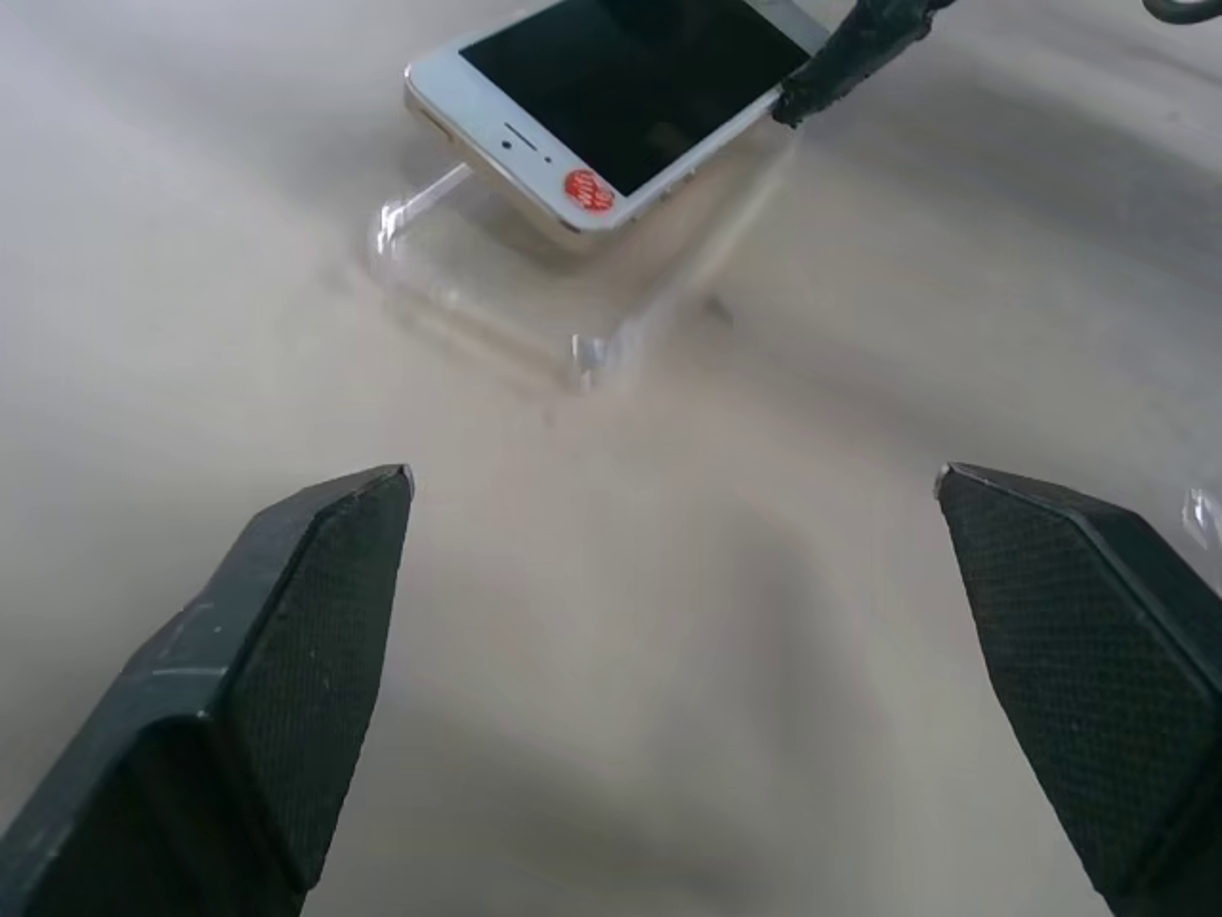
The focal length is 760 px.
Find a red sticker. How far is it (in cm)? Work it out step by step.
Pixel: (583, 186)
Edge pixels: (570, 175), (608, 209)
Size in the image = sqrt((608 - 570)^2 + (209 - 175)^2) = 51 px
True size: about 1.1 cm
Depth = focal length * true size / size in the image = 760 * 1.1 / 51 = 16.4 cm
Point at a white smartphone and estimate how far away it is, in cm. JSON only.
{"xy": [554, 86], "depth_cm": 17.0}
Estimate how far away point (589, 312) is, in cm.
15.6
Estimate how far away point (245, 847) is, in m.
0.061
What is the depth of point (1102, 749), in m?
0.066
